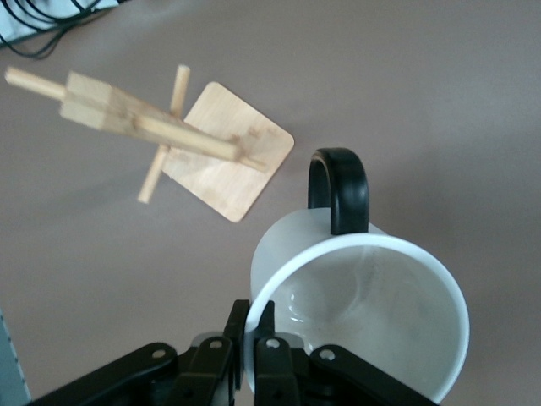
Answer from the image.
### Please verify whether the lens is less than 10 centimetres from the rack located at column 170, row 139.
No.

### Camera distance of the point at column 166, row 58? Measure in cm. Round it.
Roughly 51 centimetres.

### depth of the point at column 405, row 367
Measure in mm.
Roughly 169 millimetres.

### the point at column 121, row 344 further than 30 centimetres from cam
Yes.

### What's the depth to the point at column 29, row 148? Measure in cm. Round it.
The camera is 54 centimetres from the point at column 29, row 148.

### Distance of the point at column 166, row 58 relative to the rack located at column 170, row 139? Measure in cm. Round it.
The distance is about 37 centimetres.

